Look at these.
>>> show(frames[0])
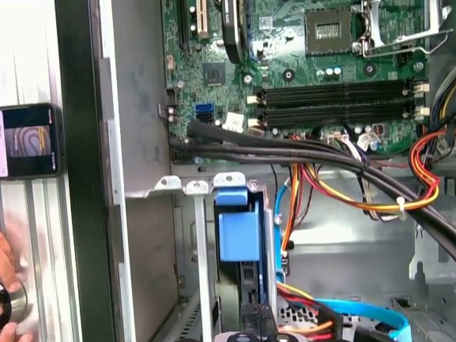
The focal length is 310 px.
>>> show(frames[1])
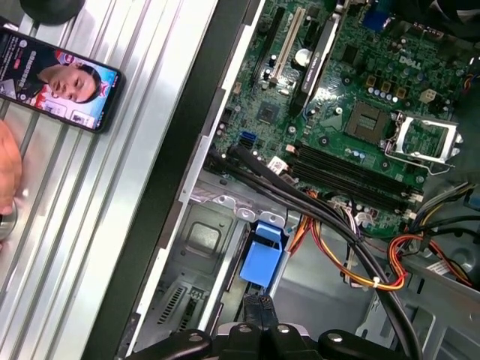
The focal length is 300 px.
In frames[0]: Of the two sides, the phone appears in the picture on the left.
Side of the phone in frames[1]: left.
